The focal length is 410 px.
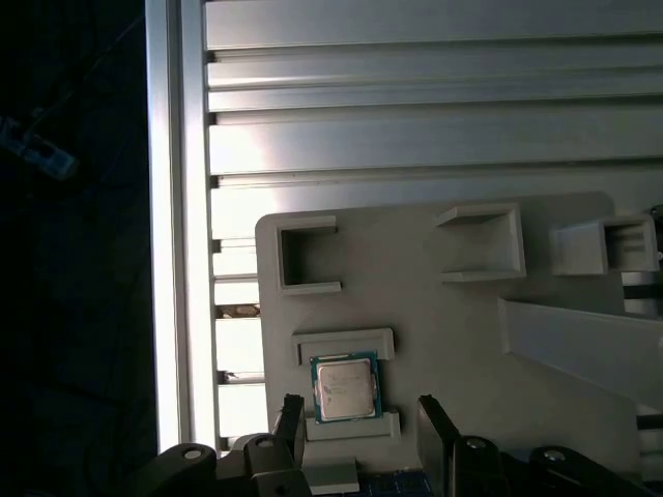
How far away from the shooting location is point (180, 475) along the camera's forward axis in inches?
3.71

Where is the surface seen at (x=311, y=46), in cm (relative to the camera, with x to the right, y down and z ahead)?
(-1.3, -13.1, 25.6)

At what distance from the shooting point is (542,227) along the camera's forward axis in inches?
9.64

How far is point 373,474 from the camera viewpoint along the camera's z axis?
0.238m

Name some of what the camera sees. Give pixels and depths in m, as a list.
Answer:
- cpu (344,388): 0.226 m
- grey fixture plate (435,331): 0.242 m
- ribbed aluminium table (414,104): 0.255 m
- grey holder (344,343): 0.232 m

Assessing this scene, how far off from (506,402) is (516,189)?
0.129 m

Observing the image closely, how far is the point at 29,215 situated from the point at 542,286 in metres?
1.226

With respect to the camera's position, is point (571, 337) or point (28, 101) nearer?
point (571, 337)

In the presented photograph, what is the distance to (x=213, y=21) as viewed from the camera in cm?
25.5

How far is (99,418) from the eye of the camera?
1034 millimetres

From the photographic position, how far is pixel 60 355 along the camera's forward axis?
1.038 metres

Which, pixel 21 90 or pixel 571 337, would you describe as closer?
pixel 571 337

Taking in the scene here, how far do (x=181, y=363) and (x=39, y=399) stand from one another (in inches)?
42.07

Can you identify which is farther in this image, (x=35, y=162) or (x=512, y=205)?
(x=35, y=162)

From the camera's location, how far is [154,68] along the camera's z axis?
252 millimetres

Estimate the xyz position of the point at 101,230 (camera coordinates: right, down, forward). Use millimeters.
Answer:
(-600, -62, 1057)

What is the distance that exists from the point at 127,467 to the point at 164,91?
1.100 metres

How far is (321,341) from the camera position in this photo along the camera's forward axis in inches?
9.10
